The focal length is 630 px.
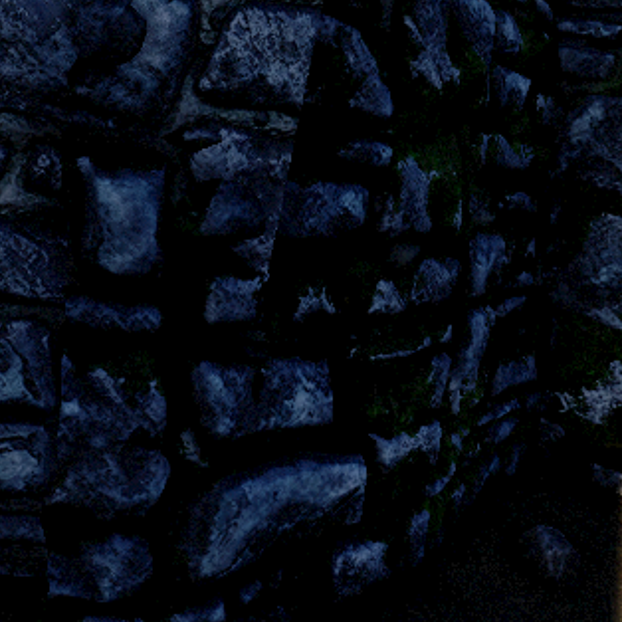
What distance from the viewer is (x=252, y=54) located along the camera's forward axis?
1.98 meters

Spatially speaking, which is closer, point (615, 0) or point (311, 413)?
point (311, 413)

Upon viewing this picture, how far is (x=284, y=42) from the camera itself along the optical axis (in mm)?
1980

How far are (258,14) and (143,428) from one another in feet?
4.65

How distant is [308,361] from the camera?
2.53 metres

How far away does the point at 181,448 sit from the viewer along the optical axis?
2.24 meters

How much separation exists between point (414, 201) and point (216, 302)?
1.06m

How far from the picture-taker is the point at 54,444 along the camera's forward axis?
2.44 meters

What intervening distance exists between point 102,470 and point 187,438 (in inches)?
11.6

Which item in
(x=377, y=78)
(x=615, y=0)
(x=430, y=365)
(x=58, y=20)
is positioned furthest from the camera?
(x=615, y=0)

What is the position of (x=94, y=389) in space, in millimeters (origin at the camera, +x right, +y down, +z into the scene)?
(-724, 250, 2090)

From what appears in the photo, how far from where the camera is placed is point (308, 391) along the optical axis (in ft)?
8.29

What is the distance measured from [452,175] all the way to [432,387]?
996mm

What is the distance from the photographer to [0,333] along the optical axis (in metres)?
2.21

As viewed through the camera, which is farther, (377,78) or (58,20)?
(377,78)

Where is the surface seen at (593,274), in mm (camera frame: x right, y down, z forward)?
(1717, -254, 4097)

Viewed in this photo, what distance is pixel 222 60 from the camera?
197cm

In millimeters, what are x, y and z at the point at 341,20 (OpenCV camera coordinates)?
(116, -1133, 2356)

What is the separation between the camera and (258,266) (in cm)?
230

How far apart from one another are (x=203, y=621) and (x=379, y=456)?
0.96m

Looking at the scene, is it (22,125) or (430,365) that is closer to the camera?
(22,125)

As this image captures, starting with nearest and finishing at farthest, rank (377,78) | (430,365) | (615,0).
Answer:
(377,78), (430,365), (615,0)

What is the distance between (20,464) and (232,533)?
85 centimetres
